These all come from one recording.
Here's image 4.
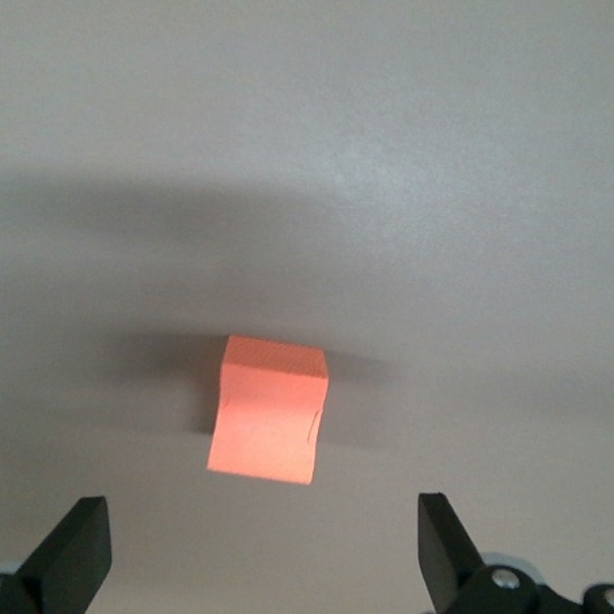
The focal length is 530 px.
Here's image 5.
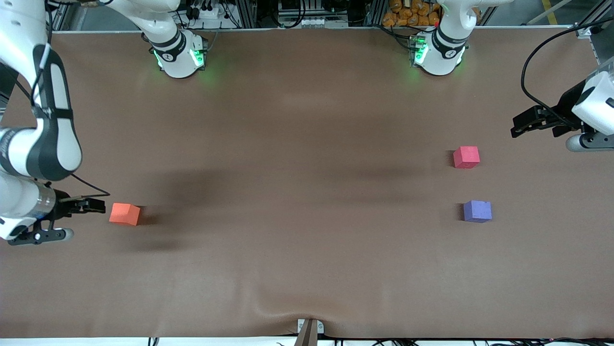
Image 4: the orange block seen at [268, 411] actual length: 0.080 m
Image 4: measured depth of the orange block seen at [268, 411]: 0.286 m
